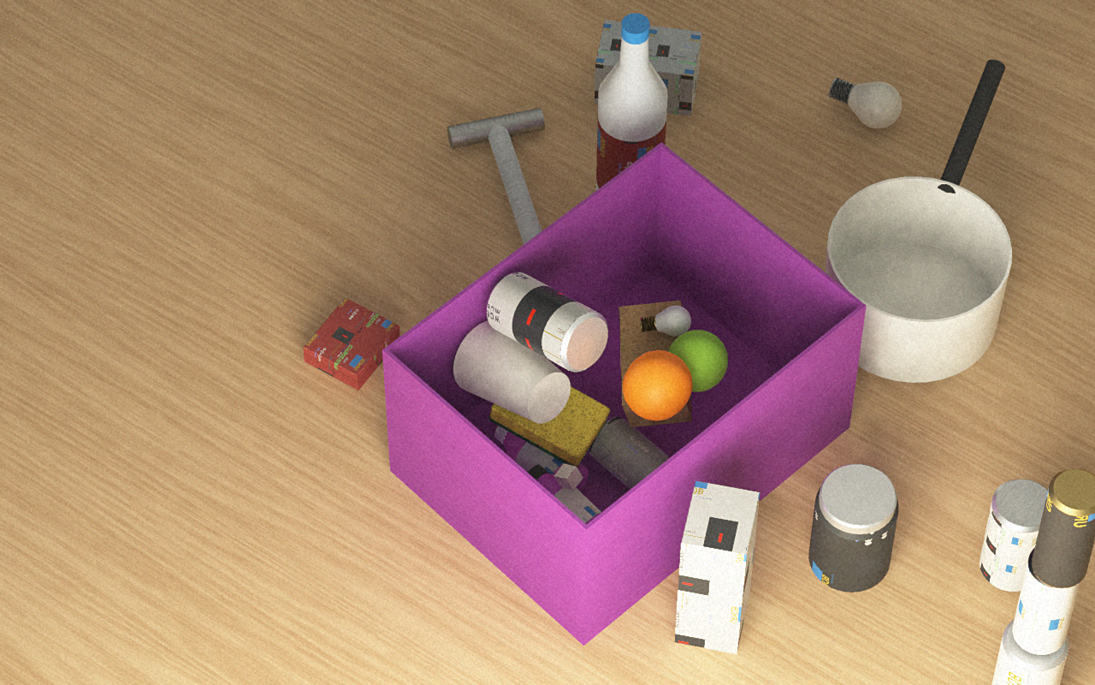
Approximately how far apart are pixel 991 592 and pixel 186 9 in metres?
1.210

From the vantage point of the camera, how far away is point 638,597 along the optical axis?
11.136 ft

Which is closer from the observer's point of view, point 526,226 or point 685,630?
point 685,630

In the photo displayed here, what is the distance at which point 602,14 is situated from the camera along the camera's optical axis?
388.4 cm

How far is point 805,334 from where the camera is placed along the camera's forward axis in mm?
3477

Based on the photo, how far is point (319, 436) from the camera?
352.3cm

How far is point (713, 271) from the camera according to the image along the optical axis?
139.83 inches

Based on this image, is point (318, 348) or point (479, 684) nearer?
point (479, 684)

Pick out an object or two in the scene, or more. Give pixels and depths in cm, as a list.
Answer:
- can [1042, 614]: 315.7 cm
- bulb [668, 321]: 341.9 cm

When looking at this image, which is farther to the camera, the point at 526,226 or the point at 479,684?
the point at 526,226

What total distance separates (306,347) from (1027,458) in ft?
2.596

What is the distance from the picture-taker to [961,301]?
142.82 inches

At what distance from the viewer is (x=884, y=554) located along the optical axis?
3.366 metres

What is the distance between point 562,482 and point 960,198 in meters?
0.575

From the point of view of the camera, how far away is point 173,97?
12.488ft

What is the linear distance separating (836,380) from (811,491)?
0.136 m

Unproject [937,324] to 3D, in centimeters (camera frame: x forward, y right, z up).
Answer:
(347.8, 41.6, 1.9)

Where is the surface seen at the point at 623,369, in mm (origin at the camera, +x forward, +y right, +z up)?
(3438, 80, -28)
